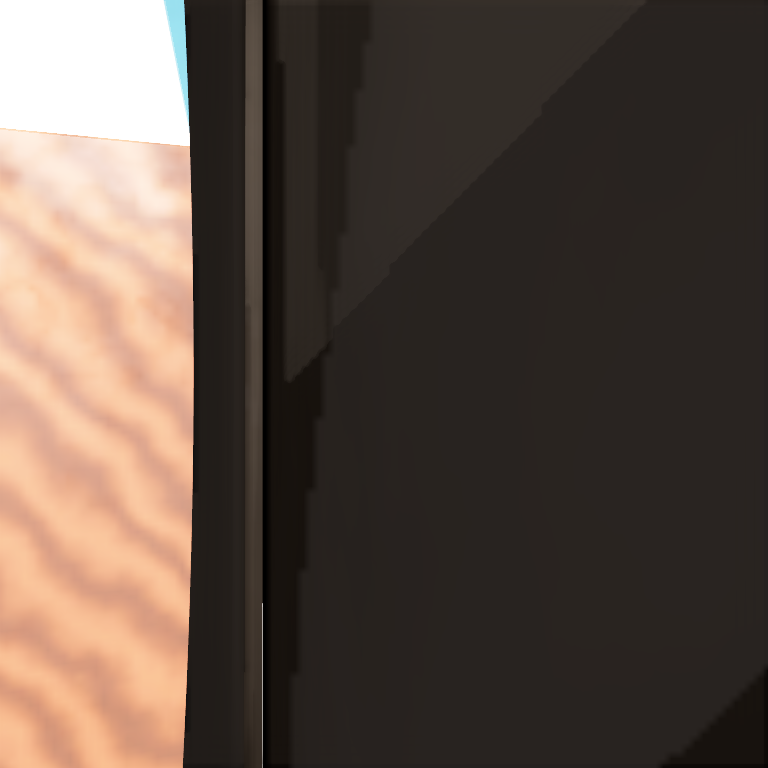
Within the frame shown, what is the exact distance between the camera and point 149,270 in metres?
0.329

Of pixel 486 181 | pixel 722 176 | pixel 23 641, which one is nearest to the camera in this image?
pixel 722 176

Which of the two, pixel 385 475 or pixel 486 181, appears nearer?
pixel 486 181

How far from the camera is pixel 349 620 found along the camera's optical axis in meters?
0.268

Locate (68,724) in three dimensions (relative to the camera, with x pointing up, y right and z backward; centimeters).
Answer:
(-18.5, -17.1, -30.5)

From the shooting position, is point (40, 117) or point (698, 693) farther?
point (40, 117)

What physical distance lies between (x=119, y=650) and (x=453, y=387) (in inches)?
11.20

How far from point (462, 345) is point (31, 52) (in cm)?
196.4

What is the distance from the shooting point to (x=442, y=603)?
0.142 meters

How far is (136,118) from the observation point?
1.613 metres

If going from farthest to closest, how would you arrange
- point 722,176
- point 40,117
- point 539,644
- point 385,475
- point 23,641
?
1. point 40,117
2. point 23,641
3. point 385,475
4. point 539,644
5. point 722,176

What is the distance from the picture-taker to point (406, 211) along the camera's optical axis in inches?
6.85

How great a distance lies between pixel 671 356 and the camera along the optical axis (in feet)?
0.215

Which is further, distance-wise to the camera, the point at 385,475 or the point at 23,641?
the point at 23,641

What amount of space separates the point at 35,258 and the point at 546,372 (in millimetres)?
322

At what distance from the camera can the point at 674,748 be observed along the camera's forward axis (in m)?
0.065

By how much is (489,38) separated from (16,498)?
0.321 metres

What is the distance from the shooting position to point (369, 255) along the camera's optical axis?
0.741ft

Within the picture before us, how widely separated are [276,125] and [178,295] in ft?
2.278

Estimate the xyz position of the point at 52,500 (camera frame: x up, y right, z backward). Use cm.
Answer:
(-6.4, -18.3, -31.0)

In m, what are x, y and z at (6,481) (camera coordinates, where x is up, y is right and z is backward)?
(-0.053, -0.205, -0.305)

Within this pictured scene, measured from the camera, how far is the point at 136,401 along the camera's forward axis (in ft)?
1.061

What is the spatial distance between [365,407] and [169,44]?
1.843 metres
